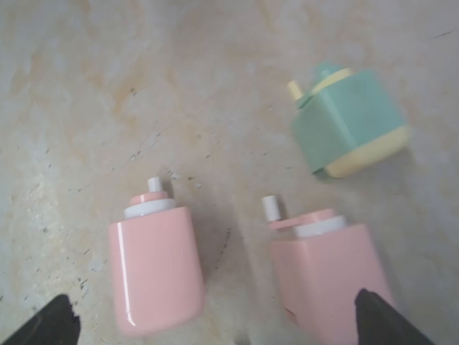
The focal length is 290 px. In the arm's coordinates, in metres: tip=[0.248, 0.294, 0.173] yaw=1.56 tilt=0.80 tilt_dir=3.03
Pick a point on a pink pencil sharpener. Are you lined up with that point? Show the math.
Pink pencil sharpener: at (153, 254)
Going straight down, the gripper lands at: (204, 272)
Offset right in the image ≈ -0.031 m
Offset up in the image ≈ 0.011 m
Image right, in the arm's axes = (cos(yaw), sin(yaw)) = (cos(1.56), sin(1.56)) = (0.011, 1.000)
Image up, in the arm's axes = (-sin(yaw), cos(yaw)) = (-1.000, 0.011)
Move = offset right · image right + offset up · image up = -0.031 · (0.011, 1.000) + 0.011 · (-1.000, 0.011) = (-0.011, -0.031) m
Goal = tip + move = (0.248, 0.294) + (-0.011, -0.031) = (0.237, 0.263) m
Length of the move = √((-0.011)² + (-0.031)²) = 0.033 m
Lined up (within 0.02 m)? 0.033 ≥ 0.02, so no
